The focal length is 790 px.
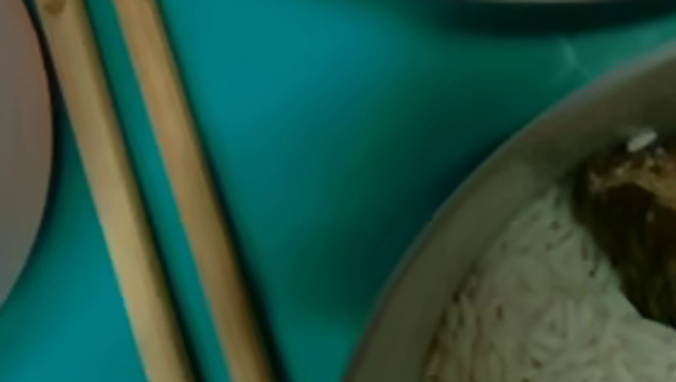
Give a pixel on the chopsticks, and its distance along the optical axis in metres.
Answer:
(109, 175), 0.136 metres

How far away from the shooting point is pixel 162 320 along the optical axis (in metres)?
0.14

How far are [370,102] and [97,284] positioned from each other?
6.0 cm

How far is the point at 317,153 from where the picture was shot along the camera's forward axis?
135mm

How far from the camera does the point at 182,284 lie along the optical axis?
5.51 inches

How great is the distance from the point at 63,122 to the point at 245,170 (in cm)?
3.4

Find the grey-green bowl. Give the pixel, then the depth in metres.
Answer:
(556, 221), 0.111 metres

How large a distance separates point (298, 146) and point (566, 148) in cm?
4.9

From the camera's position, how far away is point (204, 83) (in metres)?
0.14

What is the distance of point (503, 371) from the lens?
11.3 cm

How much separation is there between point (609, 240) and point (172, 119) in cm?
7.4

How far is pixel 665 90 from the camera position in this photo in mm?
94

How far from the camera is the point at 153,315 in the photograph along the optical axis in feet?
0.45

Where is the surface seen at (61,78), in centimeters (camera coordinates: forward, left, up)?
(13.6, 4.8, 1.9)

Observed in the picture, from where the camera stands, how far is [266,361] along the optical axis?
0.14 metres

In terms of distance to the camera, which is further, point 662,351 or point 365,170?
point 365,170

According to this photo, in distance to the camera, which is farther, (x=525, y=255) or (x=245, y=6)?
(x=245, y=6)

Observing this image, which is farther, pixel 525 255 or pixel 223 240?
pixel 223 240

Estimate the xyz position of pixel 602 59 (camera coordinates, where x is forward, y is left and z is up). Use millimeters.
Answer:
(125, -42, 21)
